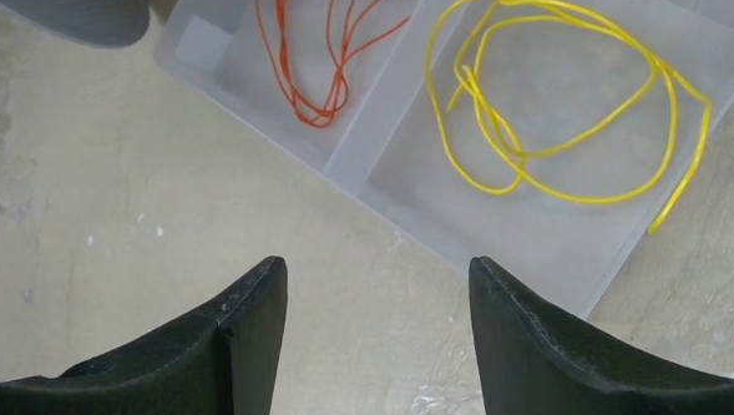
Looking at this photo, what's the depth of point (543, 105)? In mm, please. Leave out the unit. 295
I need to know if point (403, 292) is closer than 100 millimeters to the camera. no
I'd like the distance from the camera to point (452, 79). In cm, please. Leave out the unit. 31.5
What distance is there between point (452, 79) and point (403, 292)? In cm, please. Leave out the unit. 12.9
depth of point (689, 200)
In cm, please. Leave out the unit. 26.4
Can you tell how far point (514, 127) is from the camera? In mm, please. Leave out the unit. 300
